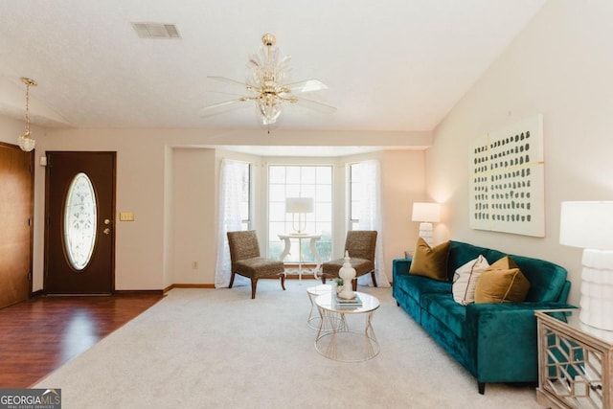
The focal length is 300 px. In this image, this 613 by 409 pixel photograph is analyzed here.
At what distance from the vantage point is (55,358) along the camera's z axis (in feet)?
8.31

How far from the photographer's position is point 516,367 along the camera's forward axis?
2.03 m

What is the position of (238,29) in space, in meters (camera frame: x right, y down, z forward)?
(-0.63, -1.61, 2.76)

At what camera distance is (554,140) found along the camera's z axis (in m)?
2.45

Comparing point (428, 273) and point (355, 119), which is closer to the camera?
point (428, 273)

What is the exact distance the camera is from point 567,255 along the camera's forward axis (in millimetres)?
2293

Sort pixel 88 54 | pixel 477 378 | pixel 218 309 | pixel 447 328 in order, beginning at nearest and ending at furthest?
1. pixel 477 378
2. pixel 447 328
3. pixel 88 54
4. pixel 218 309

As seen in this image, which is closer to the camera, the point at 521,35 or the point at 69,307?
the point at 521,35

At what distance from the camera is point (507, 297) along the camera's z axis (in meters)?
2.26

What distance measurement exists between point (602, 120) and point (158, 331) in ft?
13.5

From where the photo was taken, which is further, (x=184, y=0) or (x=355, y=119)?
(x=355, y=119)

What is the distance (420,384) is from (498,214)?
1.89 meters

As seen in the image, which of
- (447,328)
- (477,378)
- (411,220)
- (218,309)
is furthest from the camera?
(411,220)

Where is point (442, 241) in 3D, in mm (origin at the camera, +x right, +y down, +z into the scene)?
(1974, 544, 4383)

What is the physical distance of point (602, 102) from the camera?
204 centimetres

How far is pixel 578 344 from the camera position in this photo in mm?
1647

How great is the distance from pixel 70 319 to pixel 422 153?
5307mm

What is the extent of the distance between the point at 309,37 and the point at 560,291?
2.94 metres

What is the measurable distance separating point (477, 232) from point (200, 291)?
3887 millimetres

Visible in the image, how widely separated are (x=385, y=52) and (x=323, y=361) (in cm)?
296

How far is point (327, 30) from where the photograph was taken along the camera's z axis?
2.77 meters

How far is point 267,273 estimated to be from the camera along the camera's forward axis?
4391 mm

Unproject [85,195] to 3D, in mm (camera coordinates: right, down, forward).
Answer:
(-3307, -129, 4508)
